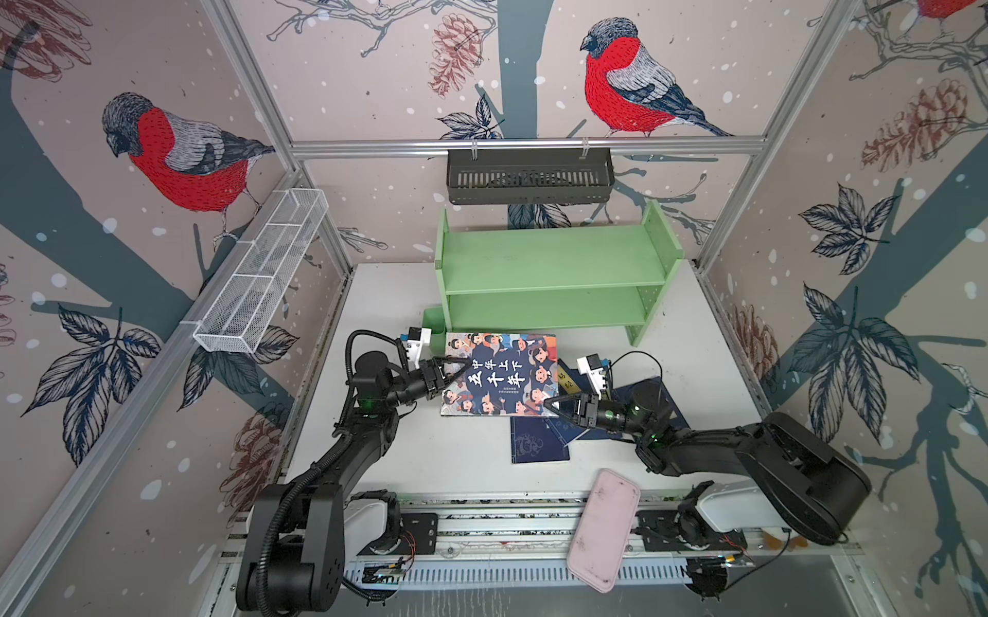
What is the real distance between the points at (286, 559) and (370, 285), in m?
0.89
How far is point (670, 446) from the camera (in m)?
0.64
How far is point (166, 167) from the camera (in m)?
0.63
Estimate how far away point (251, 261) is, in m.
0.77
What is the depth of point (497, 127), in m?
0.94
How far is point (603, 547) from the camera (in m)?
0.70
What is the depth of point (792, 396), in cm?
88.5
